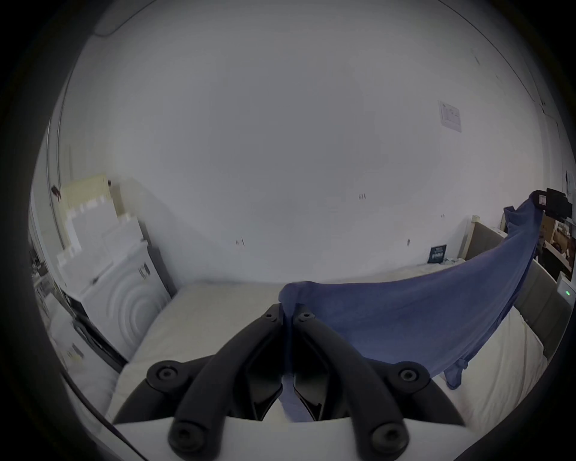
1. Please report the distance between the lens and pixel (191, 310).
740 millimetres.
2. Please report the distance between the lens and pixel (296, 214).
820 millimetres.
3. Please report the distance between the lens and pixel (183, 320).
670 millimetres.
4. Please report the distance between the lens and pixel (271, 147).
701 millimetres.
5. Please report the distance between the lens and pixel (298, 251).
894 millimetres.
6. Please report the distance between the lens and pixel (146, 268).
770 millimetres.
